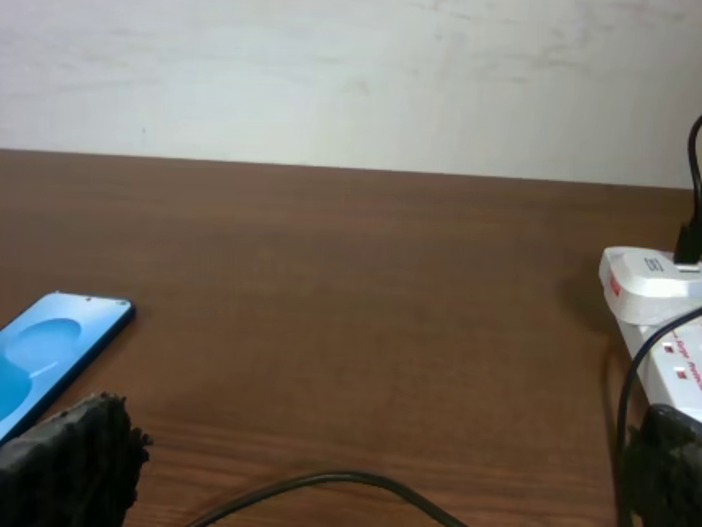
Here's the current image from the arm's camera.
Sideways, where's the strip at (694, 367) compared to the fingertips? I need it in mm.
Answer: 182 millimeters to the right.
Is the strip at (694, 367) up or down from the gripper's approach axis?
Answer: Down.
